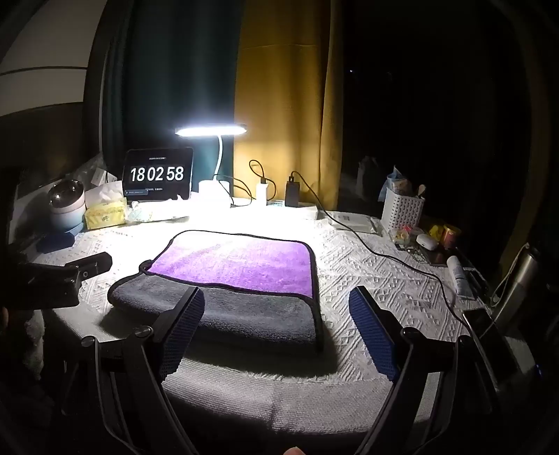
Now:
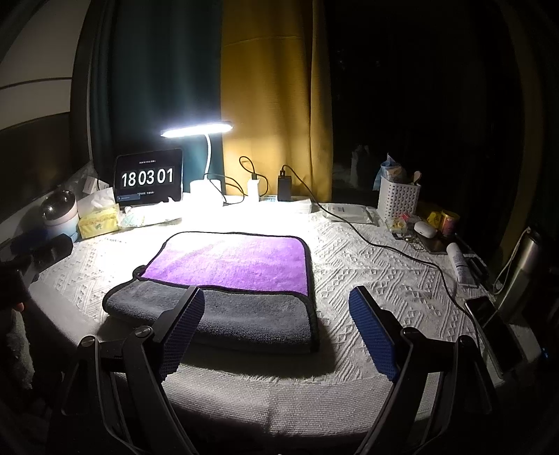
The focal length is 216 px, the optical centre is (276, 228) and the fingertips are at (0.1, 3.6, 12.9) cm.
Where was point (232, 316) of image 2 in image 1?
[240, 314]
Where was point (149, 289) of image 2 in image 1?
[155, 284]
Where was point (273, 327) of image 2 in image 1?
[280, 326]
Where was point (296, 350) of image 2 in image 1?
[303, 351]
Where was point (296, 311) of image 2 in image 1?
[302, 313]
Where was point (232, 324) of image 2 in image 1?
[240, 322]
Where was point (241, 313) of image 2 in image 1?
[248, 312]
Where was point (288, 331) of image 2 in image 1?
[294, 331]
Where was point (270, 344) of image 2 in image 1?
[277, 343]
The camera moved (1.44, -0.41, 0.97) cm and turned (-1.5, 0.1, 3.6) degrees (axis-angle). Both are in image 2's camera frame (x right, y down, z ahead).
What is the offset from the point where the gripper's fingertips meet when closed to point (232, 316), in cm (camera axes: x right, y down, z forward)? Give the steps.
Same point in image 1: (240, 314)
Lens distortion: too large to triangulate
Estimated depth ≈ 25.8 cm
Right of the camera ≈ -5.6 cm
Down from the camera ≈ 11.2 cm
From the fingertips = (right, down, depth) - fingertips = (-5.6, 11.2, 25.8) - (0.1, 3.6, 12.9) = (-5.7, 7.6, 12.9) cm
Is that point where the fingertips would close? no
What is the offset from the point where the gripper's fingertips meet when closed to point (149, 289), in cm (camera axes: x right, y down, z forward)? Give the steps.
Same point in image 1: (155, 284)
Lens distortion: too large to triangulate
Estimated depth ≈ 28.7 cm
Right of the camera ≈ -20.1 cm
Down from the camera ≈ 9.6 cm
From the fingertips = (right, down, depth) - fingertips = (-20.1, 9.6, 28.7) - (0.1, 3.6, 12.9) = (-20.2, 6.0, 15.8) cm
Is that point where the fingertips would close? no
